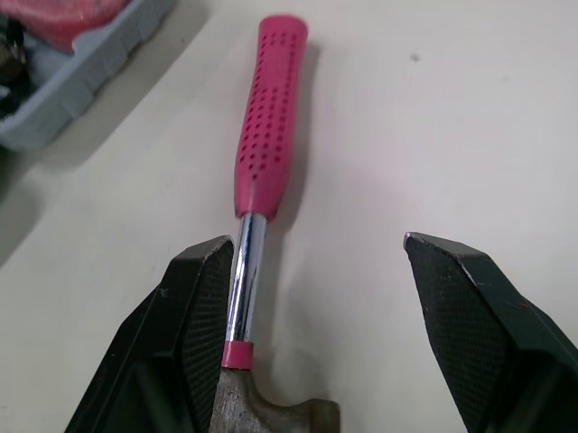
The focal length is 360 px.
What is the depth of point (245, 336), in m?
0.116
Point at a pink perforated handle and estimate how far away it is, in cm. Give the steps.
Position in the image: (265, 144)
Endpoints: (246, 113), (294, 120)
Apparent size = √((294 - 246)² + (120 - 113)²) = 49 px
True size ≈ 2.0 cm
Depth = focal length × true size / apparent size = 360 × 2.0 / 49 = 14.7 cm
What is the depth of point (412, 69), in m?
0.165
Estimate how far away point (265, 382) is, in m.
0.114
